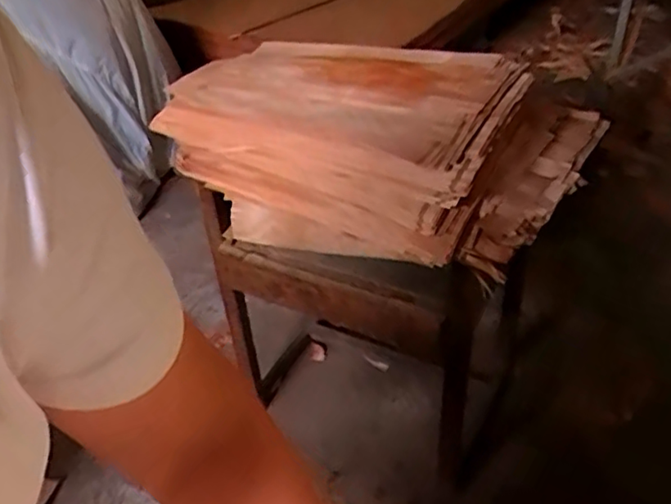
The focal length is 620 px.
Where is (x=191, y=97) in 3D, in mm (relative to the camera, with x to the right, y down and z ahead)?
(-279, -300, 1197)

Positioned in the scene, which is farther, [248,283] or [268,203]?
[248,283]

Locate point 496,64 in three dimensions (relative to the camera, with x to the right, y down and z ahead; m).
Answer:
(0.306, -0.357, 1.171)

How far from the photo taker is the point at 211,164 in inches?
44.32

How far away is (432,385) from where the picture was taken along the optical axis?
5.180 feet

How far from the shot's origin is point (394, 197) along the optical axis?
96.4 centimetres

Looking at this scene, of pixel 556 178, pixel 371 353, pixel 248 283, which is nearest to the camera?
pixel 556 178

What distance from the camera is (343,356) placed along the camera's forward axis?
5.752ft

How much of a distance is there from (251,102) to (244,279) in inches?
14.12

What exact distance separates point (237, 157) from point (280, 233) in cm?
15.8

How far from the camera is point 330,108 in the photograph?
1.079 metres

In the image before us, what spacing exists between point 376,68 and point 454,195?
0.384 m

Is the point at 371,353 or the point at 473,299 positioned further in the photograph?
the point at 371,353

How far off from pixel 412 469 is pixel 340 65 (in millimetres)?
1006

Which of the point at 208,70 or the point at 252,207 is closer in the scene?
the point at 252,207

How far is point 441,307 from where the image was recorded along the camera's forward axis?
1.110 meters

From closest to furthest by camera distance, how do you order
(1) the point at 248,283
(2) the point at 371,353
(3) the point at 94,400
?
(3) the point at 94,400 < (1) the point at 248,283 < (2) the point at 371,353

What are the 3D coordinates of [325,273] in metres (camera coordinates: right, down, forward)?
(-0.020, 0.042, 1.191)

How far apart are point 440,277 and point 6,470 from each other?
0.927 metres

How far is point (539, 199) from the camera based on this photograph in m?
0.945

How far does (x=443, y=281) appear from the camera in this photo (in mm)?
1101

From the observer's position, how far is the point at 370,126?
1012 mm

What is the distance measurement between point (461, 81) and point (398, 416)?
92.0 cm
